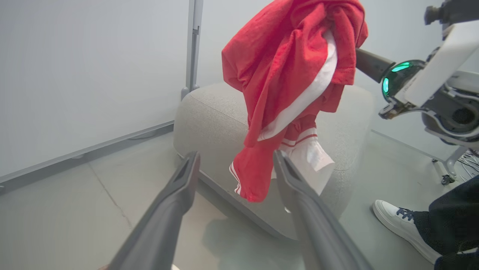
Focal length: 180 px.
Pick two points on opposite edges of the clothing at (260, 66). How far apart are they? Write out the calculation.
Real span ≈ 13.7 cm
Edges: (229, 41), (317, 113)
Span in pixels = sqrt((317 - 229)^2 + (113 - 41)^2) = 114 px
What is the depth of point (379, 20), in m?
1.062
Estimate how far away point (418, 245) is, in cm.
58.5
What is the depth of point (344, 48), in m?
0.172
